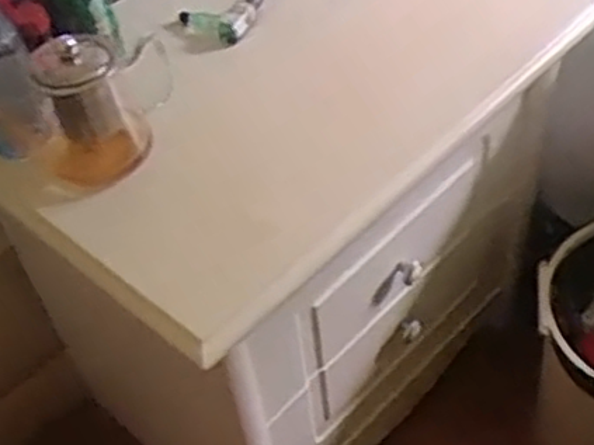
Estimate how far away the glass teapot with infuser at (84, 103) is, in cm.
75.8
